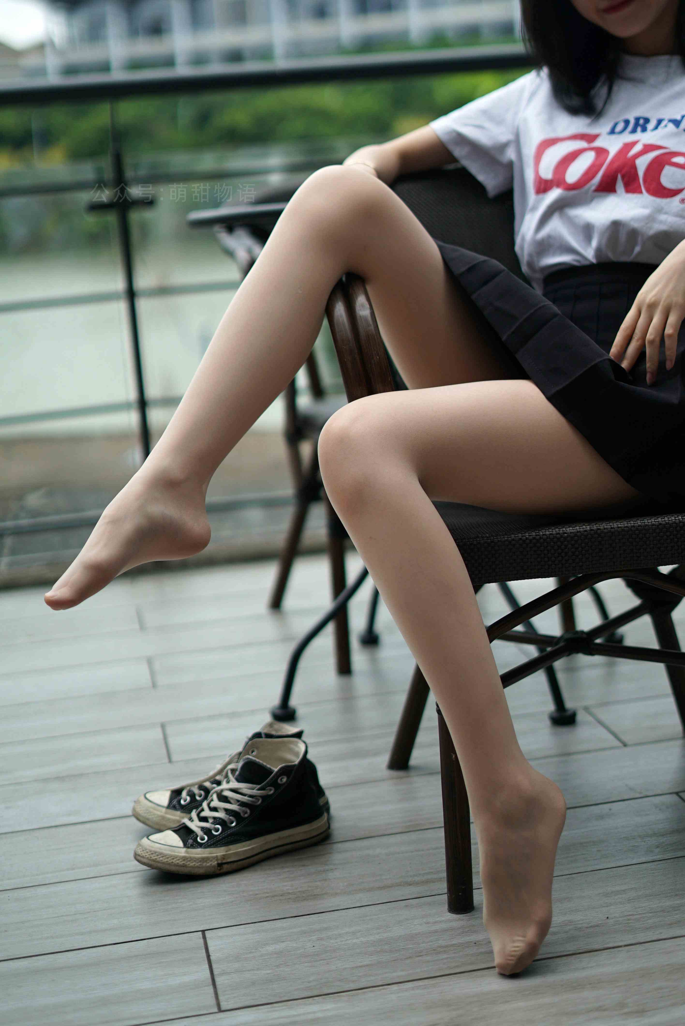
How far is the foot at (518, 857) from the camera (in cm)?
155.2
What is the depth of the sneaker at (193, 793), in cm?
194.2
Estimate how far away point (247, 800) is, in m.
1.796
